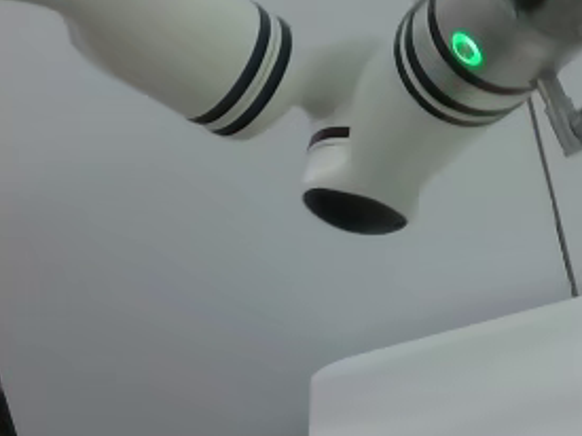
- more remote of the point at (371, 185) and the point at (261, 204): point at (261, 204)
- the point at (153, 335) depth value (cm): 89.8
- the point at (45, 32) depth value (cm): 85.8
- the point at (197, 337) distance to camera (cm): 89.7
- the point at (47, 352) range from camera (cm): 90.2
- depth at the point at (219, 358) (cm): 90.0
